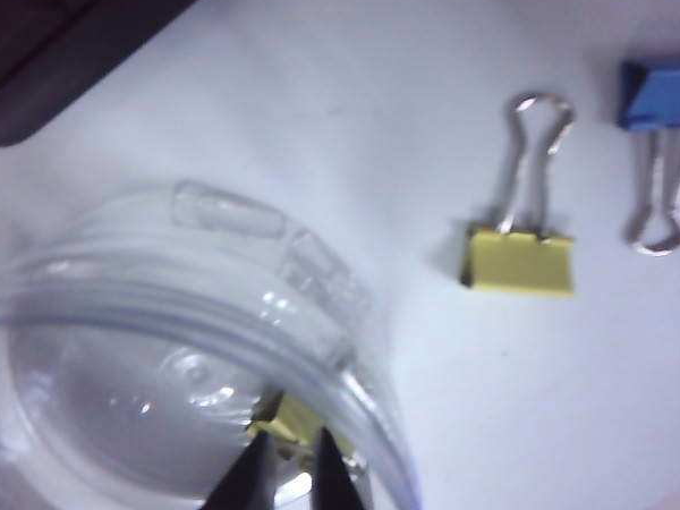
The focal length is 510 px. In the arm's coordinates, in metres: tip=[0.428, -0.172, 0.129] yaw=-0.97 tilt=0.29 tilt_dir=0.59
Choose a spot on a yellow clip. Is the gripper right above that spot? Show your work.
Yellow clip: pixel (283, 421)
Spot straight below the gripper: (312, 349)
Offset right in the image ≈ -0.006 m
Offset up in the image ≈ -0.020 m
Image right, in the arm's axes = (cos(yaw), sin(yaw)) = (cos(-0.97), sin(-0.97)) = (0.565, -0.825)
Image up, in the arm's axes = (-sin(yaw), cos(yaw)) = (0.825, 0.565)
Move = offset right * image right + offset up * image up = -0.006 * (0.565, -0.825) + (-0.020) * (0.825, 0.565) = (-0.020, -0.006) m
Goal = tip + move = (0.428, -0.172) + (-0.020, -0.006) = (0.408, -0.178) m
Length of the move = sqrt((-0.020)^2 + (-0.006)^2) = 0.021 m
Lined up (within 0.02 m)? 0.021 >= 0.02, so no
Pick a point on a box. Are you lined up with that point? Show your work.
Box: pixel (203, 307)
Spot straight below the gripper: (312, 349)
Offset right in the image ≈ -0.027 m
Offset up in the image ≈ 0.011 m
Image right, in the arm's axes = (cos(yaw), sin(yaw)) = (cos(-0.97), sin(-0.97)) = (0.565, -0.825)
Image up, in the arm's axes = (-sin(yaw), cos(yaw)) = (0.825, 0.565)
Move = offset right * image right + offset up * image up = -0.027 * (0.565, -0.825) + 0.011 * (0.825, 0.565) = (-0.006, 0.028) m
Goal = tip + move = (0.428, -0.172) + (-0.006, 0.028) = (0.422, -0.144) m
Length of the move = sqrt((-0.006)^2 + 0.028^2) = 0.029 m
Lined up (within 0.02 m)? 0.029 >= 0.02, so no
